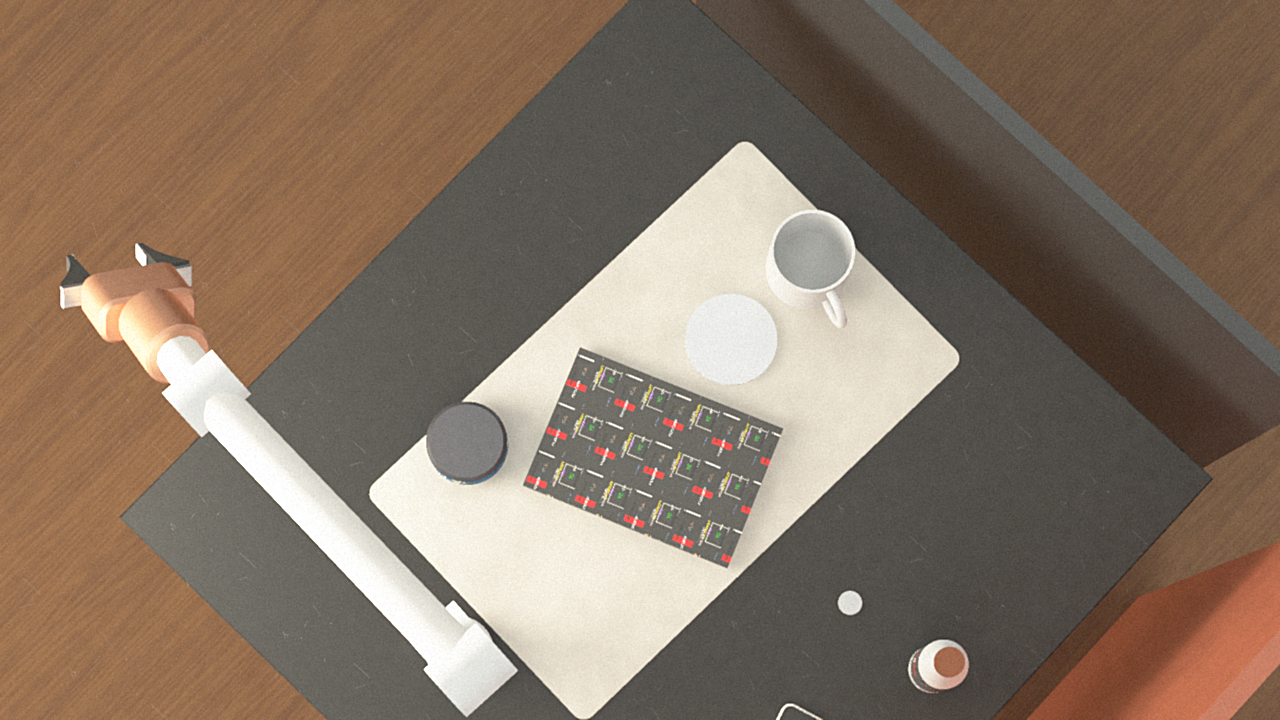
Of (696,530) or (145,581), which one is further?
(145,581)

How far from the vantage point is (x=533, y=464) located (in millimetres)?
2803

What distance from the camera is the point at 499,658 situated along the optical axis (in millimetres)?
2198

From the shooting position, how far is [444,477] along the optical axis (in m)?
2.801

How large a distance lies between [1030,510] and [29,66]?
1.672m

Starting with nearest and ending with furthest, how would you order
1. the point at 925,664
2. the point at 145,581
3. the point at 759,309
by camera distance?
the point at 925,664, the point at 759,309, the point at 145,581

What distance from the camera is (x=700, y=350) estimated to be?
2832 millimetres

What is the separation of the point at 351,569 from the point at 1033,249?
1.043 meters

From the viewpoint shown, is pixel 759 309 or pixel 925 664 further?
pixel 759 309

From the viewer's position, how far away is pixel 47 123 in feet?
12.241

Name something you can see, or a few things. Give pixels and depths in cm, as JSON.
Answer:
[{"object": "coin", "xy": [850, 602], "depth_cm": 279.2}, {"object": "can", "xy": [467, 443], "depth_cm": 278.2}]

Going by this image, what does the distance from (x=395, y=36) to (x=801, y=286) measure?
1113mm

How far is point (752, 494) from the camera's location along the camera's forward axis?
280.0 cm

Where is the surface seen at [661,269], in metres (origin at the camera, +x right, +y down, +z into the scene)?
(0.023, -0.096, 2.850)

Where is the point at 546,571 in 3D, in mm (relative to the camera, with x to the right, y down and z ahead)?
(-98, 221, 2796)

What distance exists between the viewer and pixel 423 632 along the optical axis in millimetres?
2219

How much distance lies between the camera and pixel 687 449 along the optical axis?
2807mm

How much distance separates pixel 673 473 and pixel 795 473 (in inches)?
5.09
